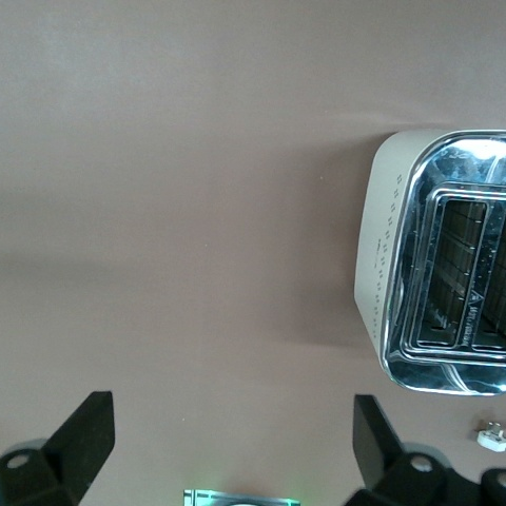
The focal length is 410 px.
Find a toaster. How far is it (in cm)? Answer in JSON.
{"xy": [473, 213], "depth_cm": 35.5}
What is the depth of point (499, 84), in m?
0.475
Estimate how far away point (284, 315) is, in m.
0.575
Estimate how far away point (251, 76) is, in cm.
48.3
